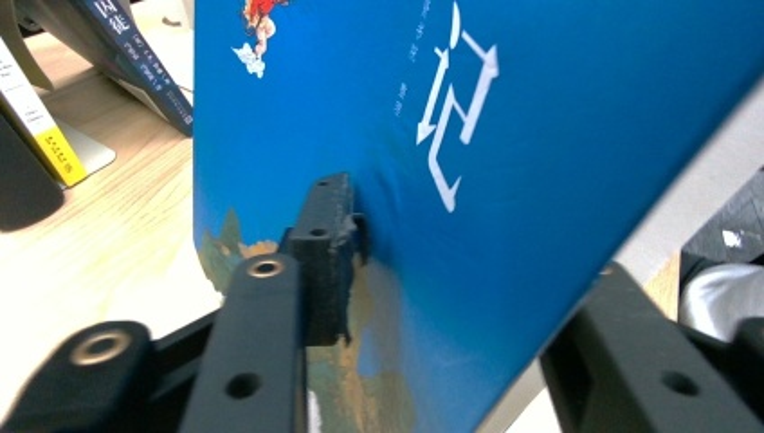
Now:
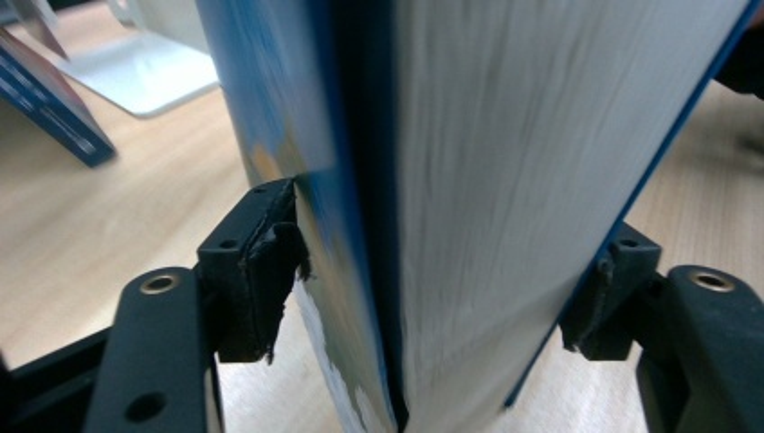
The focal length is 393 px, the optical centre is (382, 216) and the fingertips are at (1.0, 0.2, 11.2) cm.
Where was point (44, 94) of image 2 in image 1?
[169, 81]
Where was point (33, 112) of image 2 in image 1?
[157, 93]
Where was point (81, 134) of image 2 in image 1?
[188, 112]
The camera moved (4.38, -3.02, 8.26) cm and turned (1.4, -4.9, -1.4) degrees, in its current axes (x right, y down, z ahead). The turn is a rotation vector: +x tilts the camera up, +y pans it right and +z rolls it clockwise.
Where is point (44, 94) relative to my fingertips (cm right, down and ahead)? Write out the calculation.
In image 1: (169, 81)
Lens distortion: small
With the camera's turn undone = (169, 81) rotated by (-1.4, 4.9, 1.4) degrees = (215, 92)
Shift in x = 215 - 44 = 171 px
Pixels from centre = 215 - 382 = -167 px
Depth = (focal length * move right - pixels from centre * move ahead) / shift = (393 * 4.38 - (-167) * 8.26) / 171 = (1721.34 - (-1379.42)) / 171 = 3100.76 / 171 = 18.1 cm
Right of the camera: about -15.8 cm
Down from the camera: about -5.7 cm
Offset = (right, down, depth) - fingertips = (-15.8, -5.7, 18.1) - (1.0, 0.2, 11.2) = (-16.8, -5.9, 6.9) cm
Would the fingertips close on that exact spot? no
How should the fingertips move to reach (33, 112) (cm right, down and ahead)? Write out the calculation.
In image 1: (157, 93)
Lens distortion: small
With the camera's turn undone = (157, 93) rotated by (-1.4, 4.9, 1.4) degrees = (204, 104)
Shift in x = 204 - 33 = 171 px
Pixels from centre = 204 - 382 = -178 px
Depth = (focal length * move right - pixels from centre * move ahead) / shift = (393 * 4.38 - (-178) * 8.26) / 171 = (1721.34 - (-1470.28)) / 171 = 3191.62 / 171 = 18.7 cm
Right of the camera: about -16.8 cm
Down from the camera: about -5.0 cm
Offset = (right, down, depth) - fingertips = (-16.8, -5.0, 18.7) - (1.0, 0.2, 11.2) = (-17.8, -5.2, 7.5) cm
Would the fingertips close on that exact spot? no
